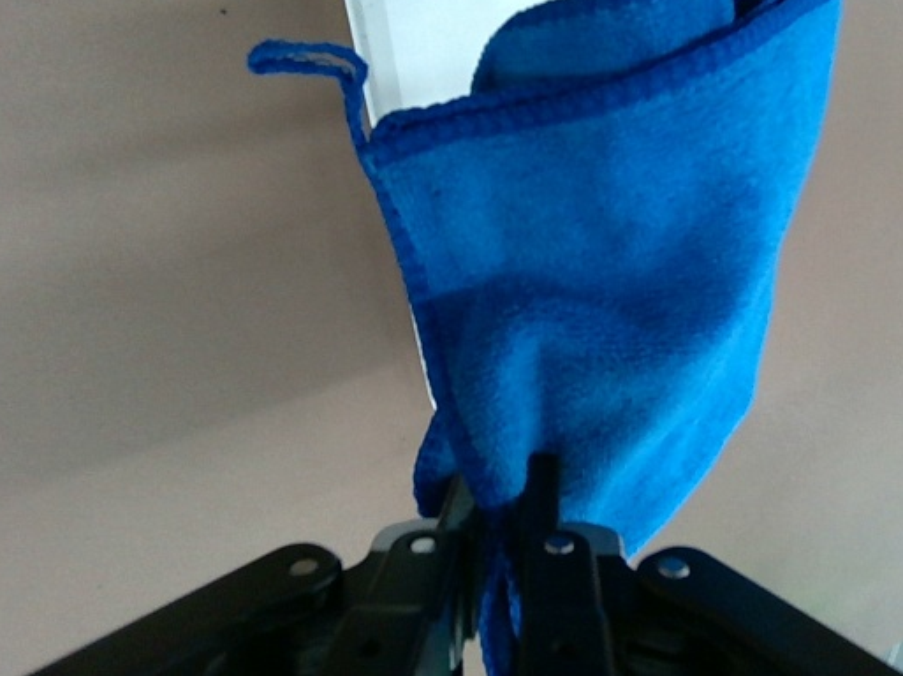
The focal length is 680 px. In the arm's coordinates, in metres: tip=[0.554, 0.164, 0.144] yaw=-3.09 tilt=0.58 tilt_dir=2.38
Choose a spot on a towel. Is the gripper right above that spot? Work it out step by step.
Towel: pixel (588, 212)
Spot straight below the gripper: (378, 258)
Gap right in the picture ≈ 0.022 m
Gap up in the picture ≈ 0.077 m
Picture right, in the arm's axes = (cos(yaw), sin(yaw)) = (cos(-3.09), sin(-3.09)) = (-0.999, -0.052)
Picture up, in the arm's axes = (-sin(yaw), cos(yaw)) = (0.052, -0.999)
Move = gap right · picture right + gap up · picture up = 0.022 · (-0.999, -0.052) + 0.077 · (0.052, -0.999) = (-0.018, -0.078) m
Target = tip + move = (0.554, 0.164) + (-0.018, -0.078) = (0.536, 0.086) m
Length of the move = √((-0.018)² + (-0.078)²) = 0.080 m
Lined up (within 0.02 m)? 0.080 ≥ 0.02, so no
